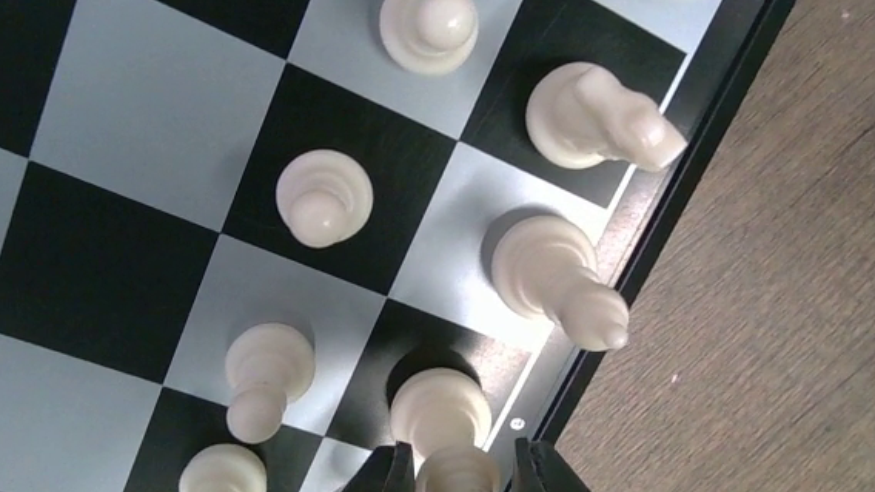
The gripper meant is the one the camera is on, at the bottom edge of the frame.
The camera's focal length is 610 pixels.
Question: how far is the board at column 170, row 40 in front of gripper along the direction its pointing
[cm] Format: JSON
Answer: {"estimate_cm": 2.9}

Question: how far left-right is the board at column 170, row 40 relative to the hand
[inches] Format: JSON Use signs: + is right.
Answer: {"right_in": -1.9}

